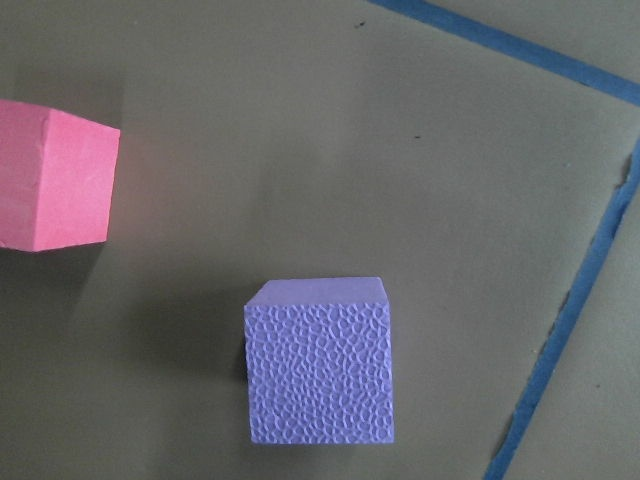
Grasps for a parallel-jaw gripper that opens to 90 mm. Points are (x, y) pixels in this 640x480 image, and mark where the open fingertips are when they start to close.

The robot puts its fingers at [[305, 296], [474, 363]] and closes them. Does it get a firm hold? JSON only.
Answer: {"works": false, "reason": "finger_hits_object"}

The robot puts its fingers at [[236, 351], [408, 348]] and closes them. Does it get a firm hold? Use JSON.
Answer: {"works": true}

